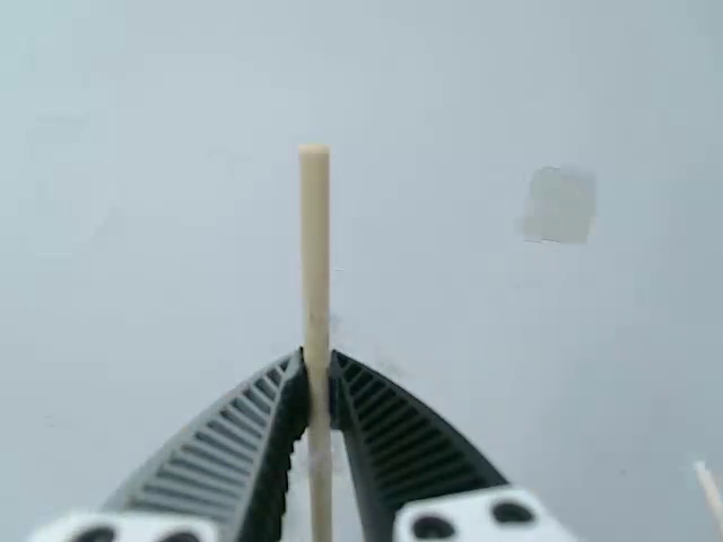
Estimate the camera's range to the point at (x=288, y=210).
around 378 mm

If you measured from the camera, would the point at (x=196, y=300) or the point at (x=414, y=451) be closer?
the point at (x=414, y=451)

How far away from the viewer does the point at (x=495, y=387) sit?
around 437 mm

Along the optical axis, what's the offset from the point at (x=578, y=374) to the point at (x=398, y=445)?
around -348 mm

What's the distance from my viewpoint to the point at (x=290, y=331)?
around 407 mm

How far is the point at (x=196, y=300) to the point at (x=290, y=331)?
around 76 mm

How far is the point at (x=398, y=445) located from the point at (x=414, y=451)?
around 3 mm

